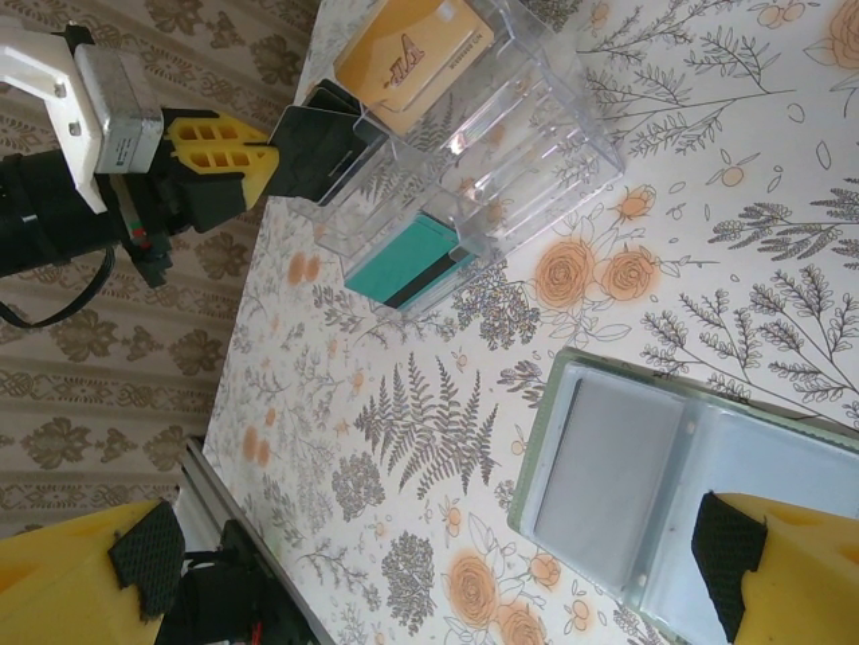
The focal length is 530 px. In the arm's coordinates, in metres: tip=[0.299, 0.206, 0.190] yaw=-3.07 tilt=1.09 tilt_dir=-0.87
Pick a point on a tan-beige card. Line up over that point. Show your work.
Tan-beige card: pixel (412, 47)
Spot straight below the gripper: (776, 512)
Error right in the image ~ -0.096 m
Error up in the image ~ 0.249 m
Image right, in the arm's axes = (cos(yaw), sin(yaw)) = (cos(-3.07), sin(-3.07)) = (-0.997, -0.072)
Image up, in the arm's axes = (-sin(yaw), cos(yaw)) = (0.072, -0.997)
Move = error right * image right + error up * image up = -0.096 * (-0.997, -0.072) + 0.249 * (0.072, -0.997) = (0.114, -0.241) m
Target = tip + move = (0.299, 0.206) + (0.114, -0.241) = (0.413, -0.035) m
Length of the move = sqrt(0.114**2 + (-0.241)**2) = 0.267 m
Lined up before the move (within 0.02 m)? 0.267 >= 0.02, so no
